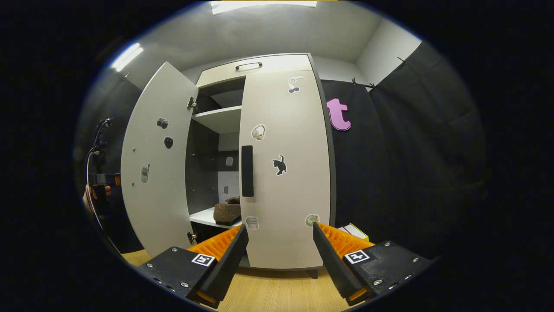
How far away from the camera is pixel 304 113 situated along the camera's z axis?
39.1cm

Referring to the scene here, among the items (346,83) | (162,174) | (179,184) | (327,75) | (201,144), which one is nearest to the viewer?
(162,174)

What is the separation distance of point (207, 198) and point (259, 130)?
45.0 centimetres

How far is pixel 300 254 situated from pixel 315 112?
506mm

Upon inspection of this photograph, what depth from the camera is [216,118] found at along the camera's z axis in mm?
518

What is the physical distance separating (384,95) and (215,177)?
1.339 metres

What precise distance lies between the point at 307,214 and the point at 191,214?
1.440 feet

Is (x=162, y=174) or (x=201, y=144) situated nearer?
(x=162, y=174)

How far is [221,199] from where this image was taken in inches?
27.06

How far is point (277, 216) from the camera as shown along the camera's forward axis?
35.8cm

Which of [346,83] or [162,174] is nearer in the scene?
[162,174]

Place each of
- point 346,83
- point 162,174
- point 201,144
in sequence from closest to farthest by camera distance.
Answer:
point 162,174 → point 201,144 → point 346,83

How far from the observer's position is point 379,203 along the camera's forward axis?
2.233 feet

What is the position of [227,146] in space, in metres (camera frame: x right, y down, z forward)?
(-0.277, -0.082, 0.712)

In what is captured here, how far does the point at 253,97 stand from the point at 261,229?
1.555 feet

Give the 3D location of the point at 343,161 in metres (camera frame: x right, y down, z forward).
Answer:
(0.416, 0.017, 0.802)

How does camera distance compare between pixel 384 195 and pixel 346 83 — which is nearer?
pixel 384 195

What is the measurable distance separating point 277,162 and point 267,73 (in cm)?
39.2

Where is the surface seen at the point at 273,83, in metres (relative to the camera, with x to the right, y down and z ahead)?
(-0.014, -0.303, 0.419)

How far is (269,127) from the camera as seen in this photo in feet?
1.295

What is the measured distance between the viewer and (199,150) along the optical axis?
52.8 centimetres

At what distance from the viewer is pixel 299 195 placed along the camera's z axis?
36.1 centimetres

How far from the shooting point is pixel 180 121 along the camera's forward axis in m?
0.378
